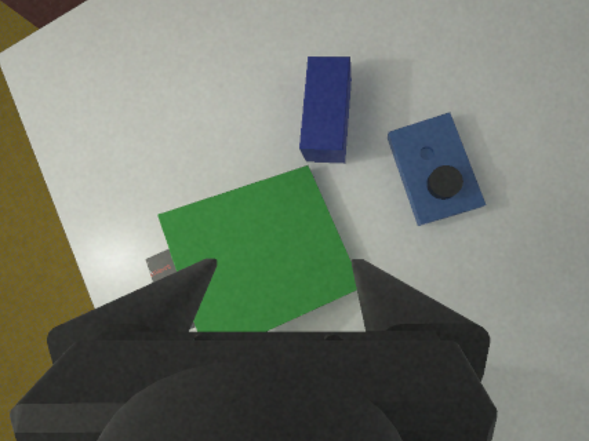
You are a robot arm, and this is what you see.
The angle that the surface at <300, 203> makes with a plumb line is 70°.
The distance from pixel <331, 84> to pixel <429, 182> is 12 cm.
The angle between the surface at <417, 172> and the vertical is 90°.
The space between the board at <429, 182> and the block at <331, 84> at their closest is 4 cm.
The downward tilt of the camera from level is 78°.
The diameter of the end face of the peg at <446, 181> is 3 cm.
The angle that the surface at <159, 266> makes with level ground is 0°.
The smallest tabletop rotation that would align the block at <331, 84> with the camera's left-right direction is 85°.
